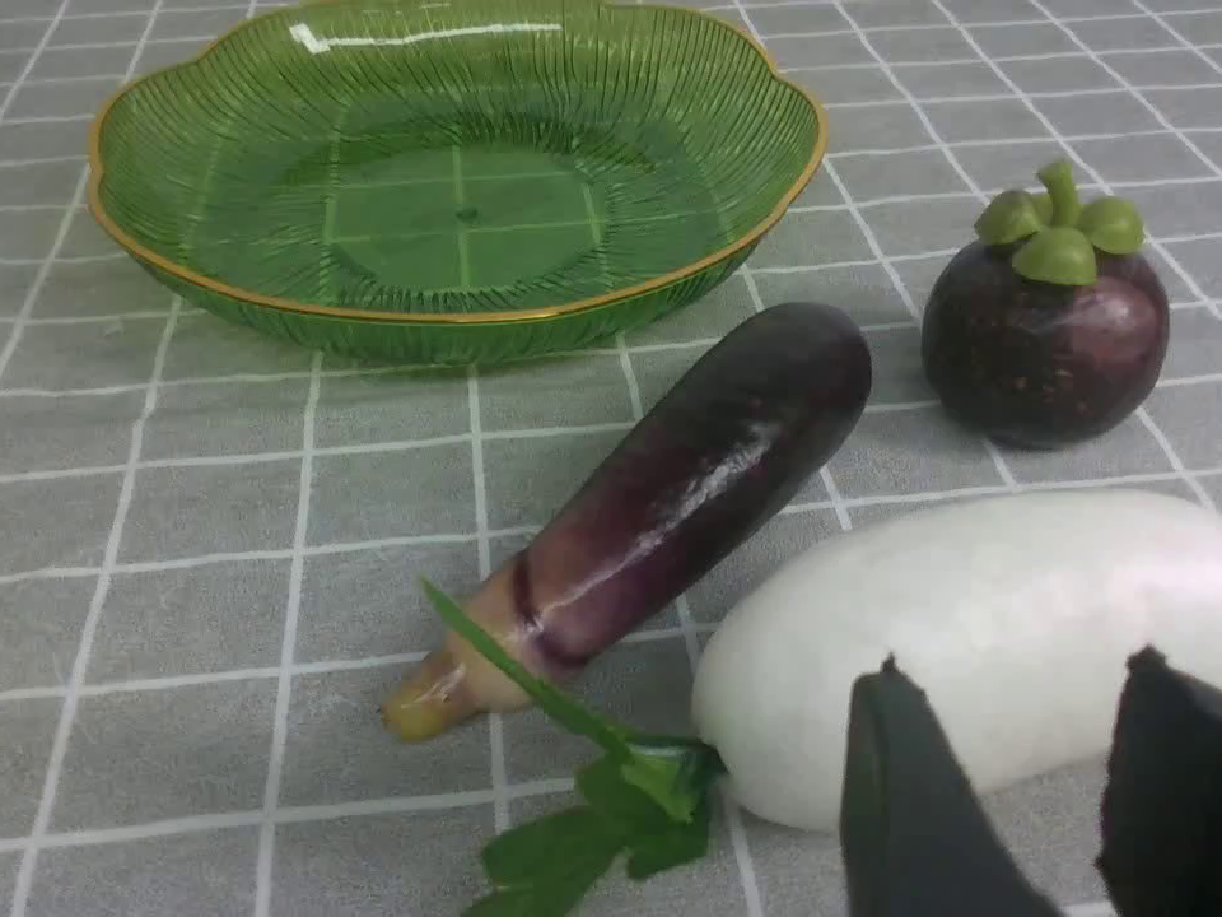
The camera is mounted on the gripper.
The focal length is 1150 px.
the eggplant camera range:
27 centimetres
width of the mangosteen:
6 centimetres
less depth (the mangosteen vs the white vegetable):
the white vegetable
